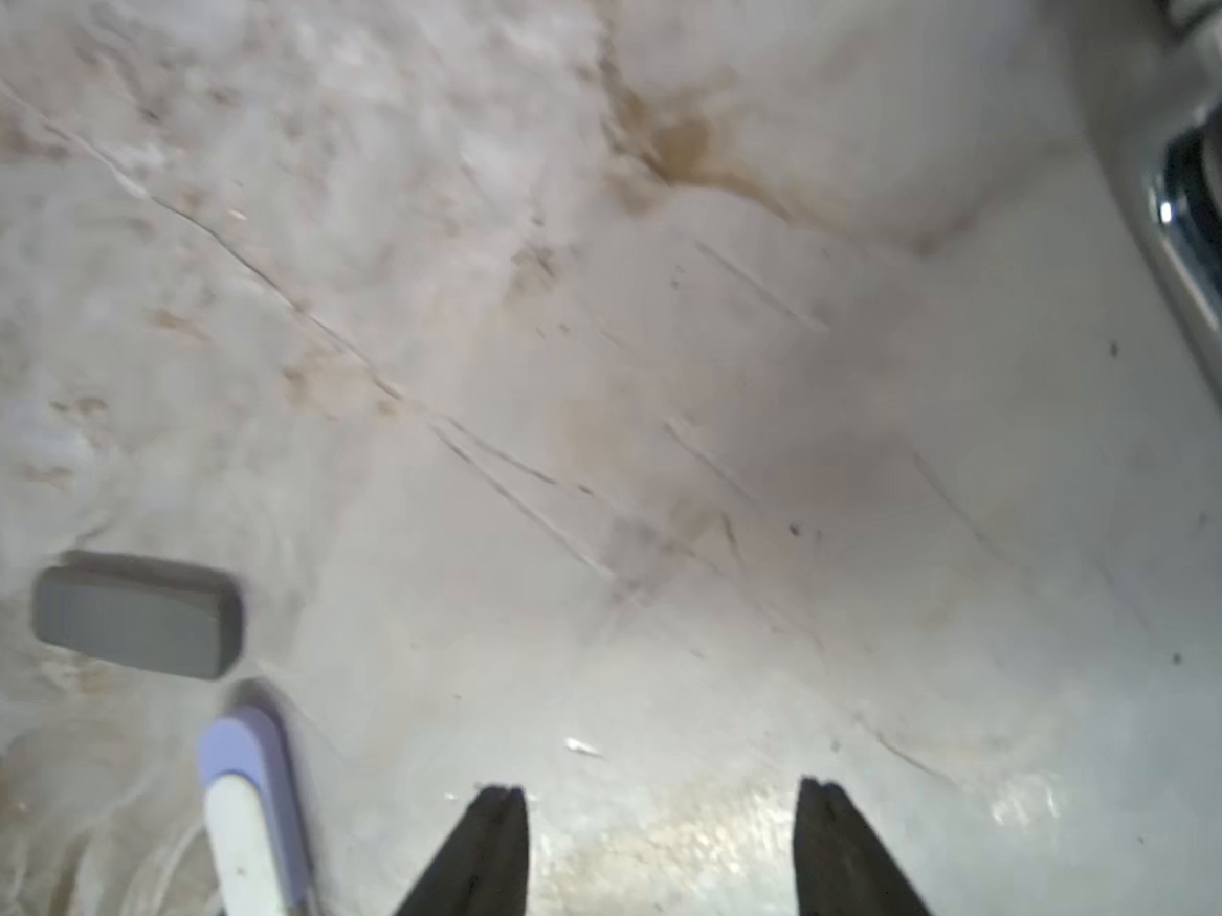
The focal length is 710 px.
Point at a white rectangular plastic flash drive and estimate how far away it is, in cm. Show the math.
Position in the image: (242, 753)
Opposite edges: (214, 858), (303, 840)
Apparent size = √((303 − 214)² + (858 − 840)²) = 91 px
Actual size ≈ 1.9 cm
Distance = focal length × actual size / apparent size = 710 × 1.9 / 91 = 14.8 cm
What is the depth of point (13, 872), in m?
0.184
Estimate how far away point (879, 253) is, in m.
0.132
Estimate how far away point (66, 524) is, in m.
0.176
